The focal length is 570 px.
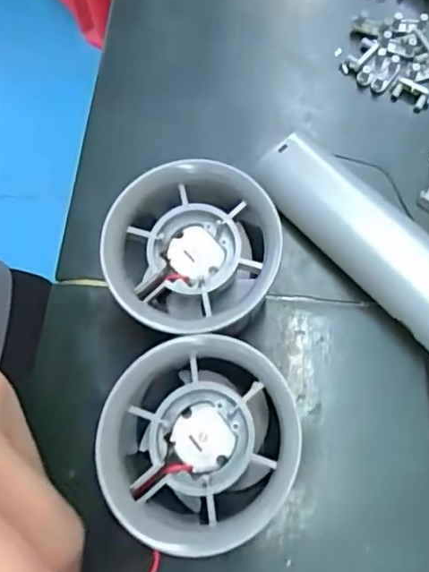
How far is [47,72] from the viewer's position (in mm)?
1248

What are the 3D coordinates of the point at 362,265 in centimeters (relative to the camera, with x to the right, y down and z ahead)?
(5.7, -0.9, 21.1)

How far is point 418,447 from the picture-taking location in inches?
8.40

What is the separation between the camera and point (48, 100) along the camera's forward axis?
125.5 cm

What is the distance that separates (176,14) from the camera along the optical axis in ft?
0.88

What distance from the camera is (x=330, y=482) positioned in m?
0.22

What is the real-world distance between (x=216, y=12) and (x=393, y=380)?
0.19 m

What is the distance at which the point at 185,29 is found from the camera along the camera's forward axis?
26.7 centimetres

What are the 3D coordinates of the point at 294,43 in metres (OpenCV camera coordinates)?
(0.039, -0.119, 0.257)

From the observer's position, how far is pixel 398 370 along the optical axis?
0.22m

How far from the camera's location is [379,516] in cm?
21.1

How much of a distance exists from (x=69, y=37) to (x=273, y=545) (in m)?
1.30

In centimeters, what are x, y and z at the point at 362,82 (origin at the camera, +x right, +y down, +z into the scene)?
(7.0, -9.6, 24.7)

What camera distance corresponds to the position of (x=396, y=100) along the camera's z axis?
24.7 centimetres
